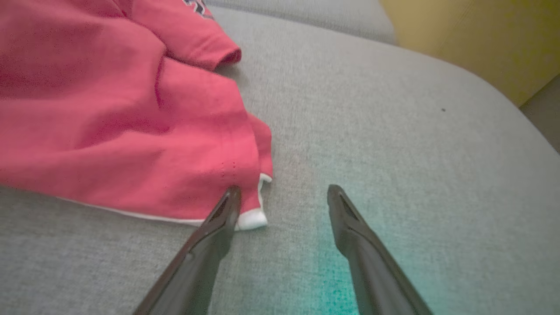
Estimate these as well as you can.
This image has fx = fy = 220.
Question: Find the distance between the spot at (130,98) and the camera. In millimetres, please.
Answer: approximately 104mm

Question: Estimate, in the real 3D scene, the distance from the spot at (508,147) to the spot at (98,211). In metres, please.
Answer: approximately 0.308m

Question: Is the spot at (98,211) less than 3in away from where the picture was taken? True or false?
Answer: false

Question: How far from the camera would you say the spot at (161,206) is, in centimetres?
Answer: approximately 9.7cm

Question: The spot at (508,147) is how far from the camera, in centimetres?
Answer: approximately 18.7cm

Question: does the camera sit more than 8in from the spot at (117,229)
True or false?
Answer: false

